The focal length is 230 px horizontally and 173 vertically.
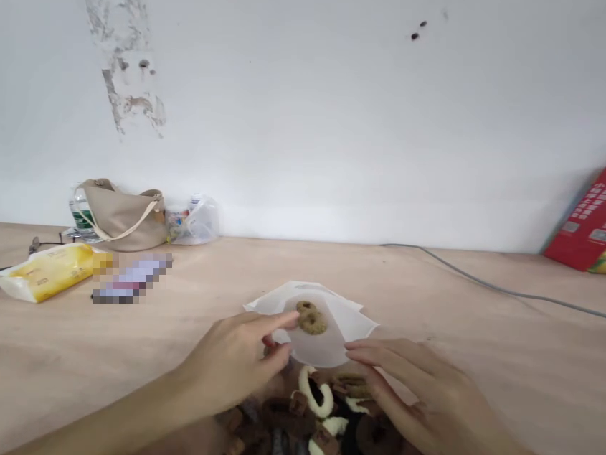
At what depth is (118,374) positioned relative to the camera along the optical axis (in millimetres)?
245

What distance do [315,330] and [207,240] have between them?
1.399ft

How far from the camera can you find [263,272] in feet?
1.576

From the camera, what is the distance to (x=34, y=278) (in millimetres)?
312

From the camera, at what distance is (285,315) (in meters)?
0.239

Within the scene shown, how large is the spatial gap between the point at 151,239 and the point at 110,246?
0.345 feet

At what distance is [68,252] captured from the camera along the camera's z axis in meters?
0.373

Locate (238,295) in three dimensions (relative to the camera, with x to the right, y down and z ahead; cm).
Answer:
(-11.8, 16.4, 40.5)

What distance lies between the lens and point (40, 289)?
31.6cm

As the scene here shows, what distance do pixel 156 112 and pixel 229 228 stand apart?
0.438 meters

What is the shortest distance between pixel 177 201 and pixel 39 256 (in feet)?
1.056

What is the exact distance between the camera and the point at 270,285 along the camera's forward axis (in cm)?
44.6

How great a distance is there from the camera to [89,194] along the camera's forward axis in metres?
0.431

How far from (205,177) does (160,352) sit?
49.0cm

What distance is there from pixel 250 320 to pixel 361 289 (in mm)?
311

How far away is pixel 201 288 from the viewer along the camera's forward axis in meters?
0.406

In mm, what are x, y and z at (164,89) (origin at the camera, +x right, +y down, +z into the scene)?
(-323, -432, 450)

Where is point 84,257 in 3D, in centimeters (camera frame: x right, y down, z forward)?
(-44.9, 8.5, 39.4)
